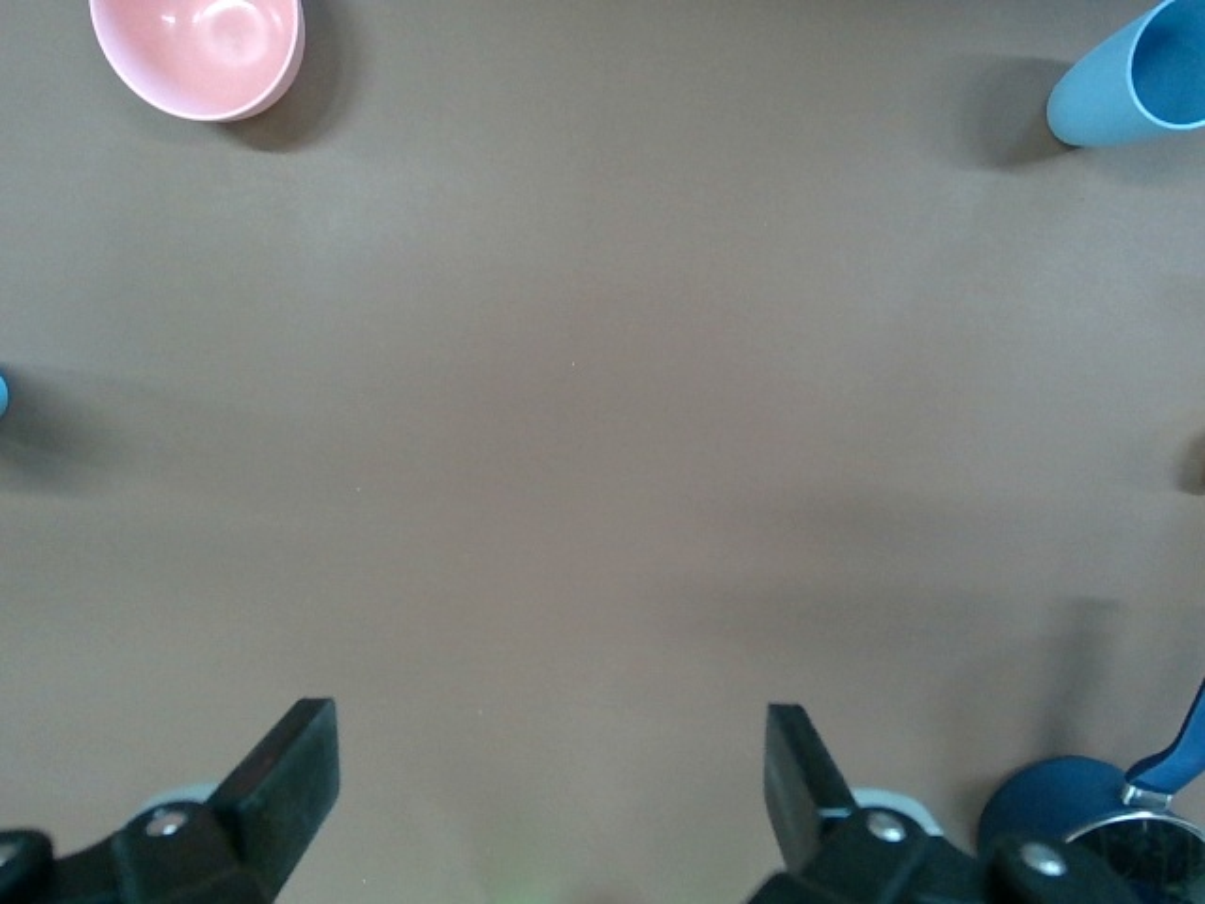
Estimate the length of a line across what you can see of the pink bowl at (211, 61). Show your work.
Physical size ≈ 12.6 cm
Edge pixels: (110, 61), (300, 61)
Apparent size = 300 - 110 = 190 px
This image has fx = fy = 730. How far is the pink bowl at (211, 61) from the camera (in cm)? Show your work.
Depth = focal length × physical size / apparent size = 730 × 12.6 / 190 = 48.4 cm
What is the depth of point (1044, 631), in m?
0.620
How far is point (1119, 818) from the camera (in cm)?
55.9
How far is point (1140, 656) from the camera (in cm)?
62.5
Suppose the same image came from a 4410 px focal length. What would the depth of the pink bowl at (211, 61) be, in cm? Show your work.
Depth = focal length × physical size / apparent size = 4410 × 12.6 / 190 = 292.5 cm
